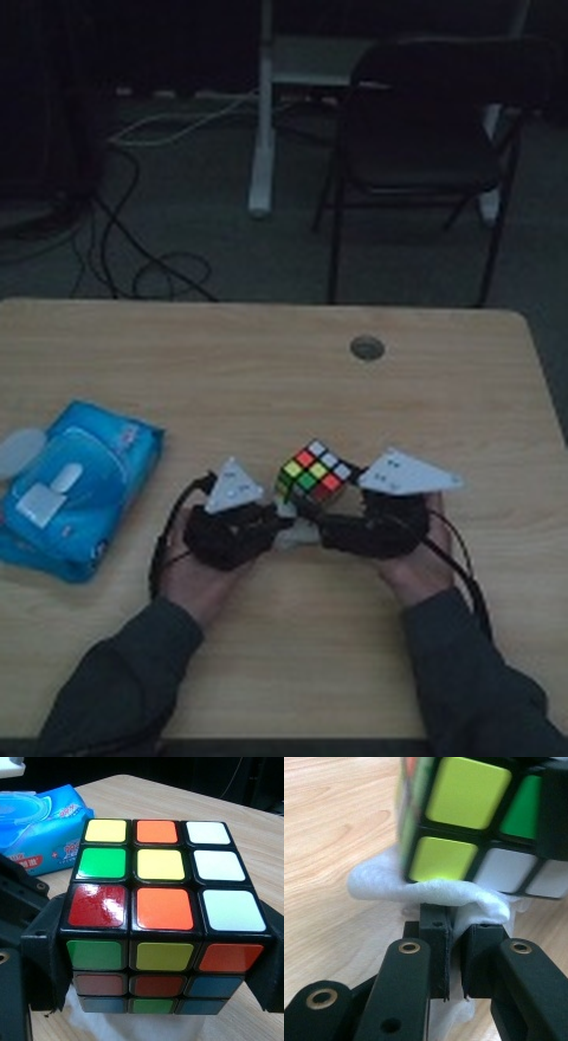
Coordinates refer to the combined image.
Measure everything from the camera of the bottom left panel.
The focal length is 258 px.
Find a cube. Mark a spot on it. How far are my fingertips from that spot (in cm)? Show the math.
Where the fingertips would meet: at (147, 913), depth ~ 11.2 cm
Cube: at (161, 899), depth ~ 7.7 cm
Ahead = object depth - fingertip depth = 7.7 - 11.2 = -3.5 cm
Right of the fingertips ~ 0.1 cm
Down from the fingertips ~ -0.6 cm
Distance = sqrt(ahead**2 + right**2 + down**2) = sqrt((-3.5)**2 + 0.1**2 + (-0.6)**2) = 3.6 cm
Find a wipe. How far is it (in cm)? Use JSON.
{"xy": [137, 1026], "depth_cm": 13.8}
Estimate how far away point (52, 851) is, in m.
0.278
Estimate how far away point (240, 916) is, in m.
0.074
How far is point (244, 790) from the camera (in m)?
1.280
